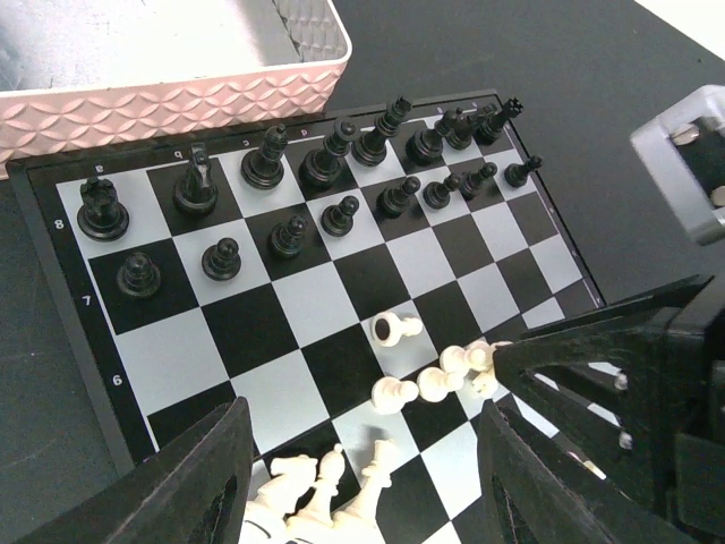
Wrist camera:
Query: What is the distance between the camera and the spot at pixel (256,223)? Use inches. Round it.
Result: 8
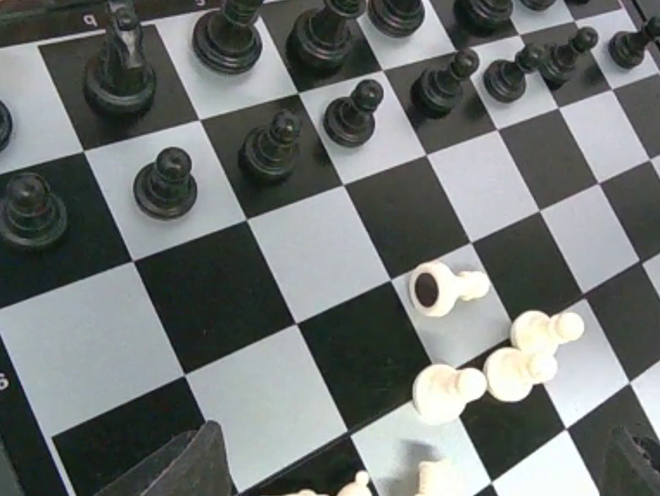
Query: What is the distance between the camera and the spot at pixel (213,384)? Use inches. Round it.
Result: 7
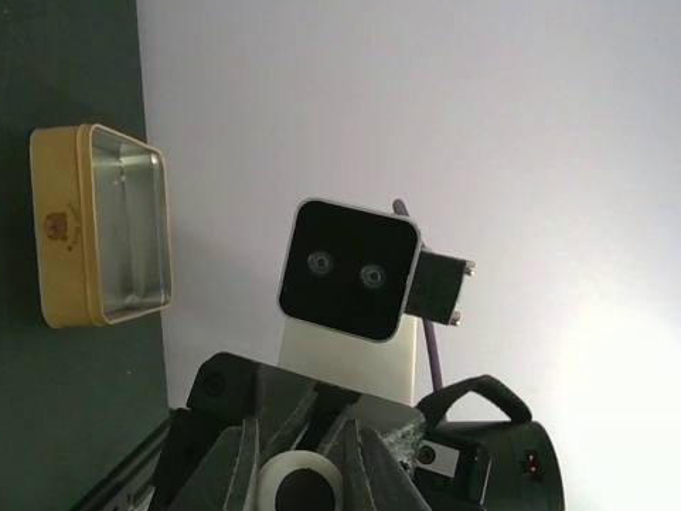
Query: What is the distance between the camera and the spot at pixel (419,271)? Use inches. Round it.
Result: 7
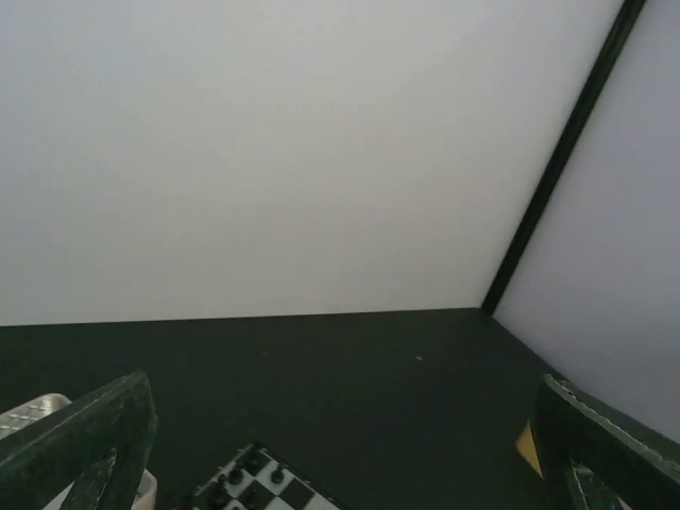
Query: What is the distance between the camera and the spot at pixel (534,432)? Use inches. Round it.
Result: 4
